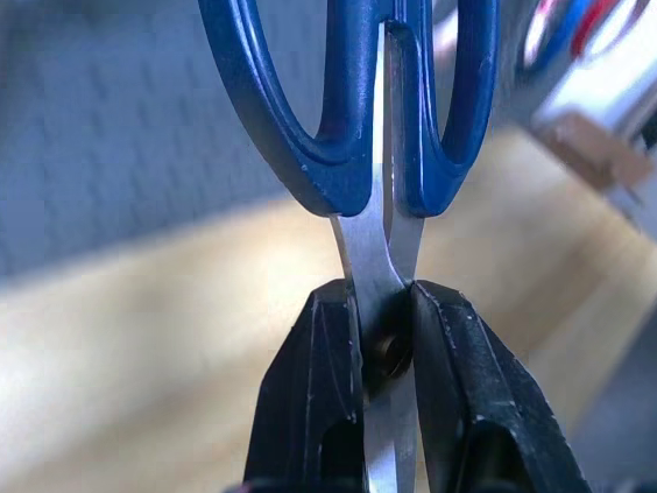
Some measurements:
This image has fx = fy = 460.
distance from camera to the surface at x=2, y=146? Answer in a sentence.
Answer: The camera is 0.220 m from the surface at x=2, y=146.
What's the distance to the surface at x=606, y=332 from the camera position? Tell me briefly.
Answer: 0.416 m from the camera.
Looking at this photo, what's the depth of the surface at x=56, y=400? Answer in a sentence.
Answer: That's 0.240 m.
From where the camera sits, does the surface at x=333, y=309 lie nearer than the surface at x=47, y=163? Reply YES or NO.
Answer: YES.
For this image, determine the depth of the surface at x=210, y=18. Tell me briefly.
Answer: Maybe 0.070 m.
how far is the surface at x=92, y=230 from the surface at x=2, y=146 in real life
Tell me briefly.
Answer: Around 0.082 m.
Where along the depth axis is the surface at x=92, y=230, counting from the camera? Answer in a sentence.
Answer: The surface at x=92, y=230 sits about 0.292 m away.
